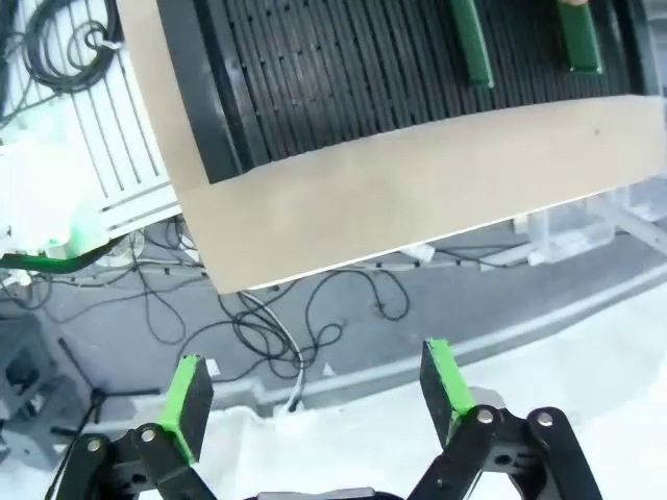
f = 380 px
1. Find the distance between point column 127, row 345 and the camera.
Around 55.8 inches
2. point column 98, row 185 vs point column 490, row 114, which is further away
Point column 98, row 185
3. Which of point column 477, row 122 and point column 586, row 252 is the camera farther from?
Point column 586, row 252
